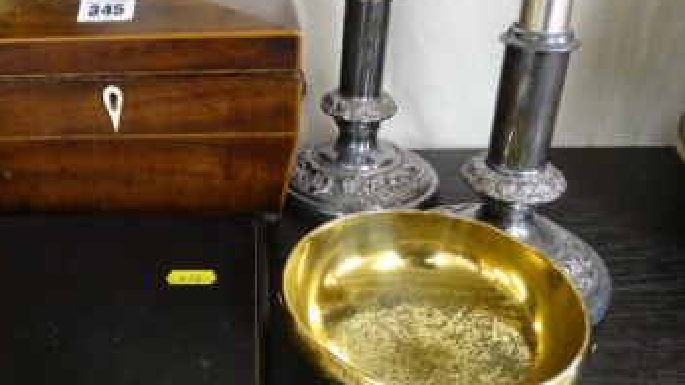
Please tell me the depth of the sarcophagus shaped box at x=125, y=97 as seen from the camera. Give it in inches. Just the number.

19.2

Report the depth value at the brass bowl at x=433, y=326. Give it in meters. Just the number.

0.444

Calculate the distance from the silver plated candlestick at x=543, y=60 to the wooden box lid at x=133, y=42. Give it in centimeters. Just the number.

21.2

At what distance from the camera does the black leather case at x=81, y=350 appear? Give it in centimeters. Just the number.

41.4

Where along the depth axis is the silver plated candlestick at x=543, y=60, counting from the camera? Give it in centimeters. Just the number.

43.8

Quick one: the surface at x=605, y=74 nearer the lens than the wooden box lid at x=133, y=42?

No

